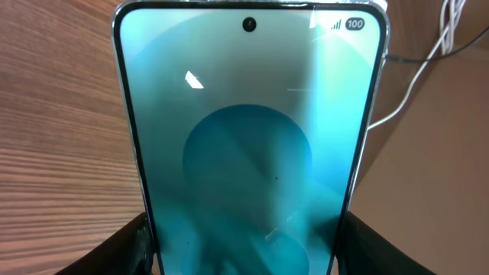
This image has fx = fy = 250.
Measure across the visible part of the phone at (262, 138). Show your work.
Actual size ≈ 7.0 cm
Edges: (132, 138), (364, 138)
Size in pixels = 364 - 132 = 232 px
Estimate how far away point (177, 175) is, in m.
0.079
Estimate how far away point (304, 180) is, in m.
0.080
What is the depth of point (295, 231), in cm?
8.8
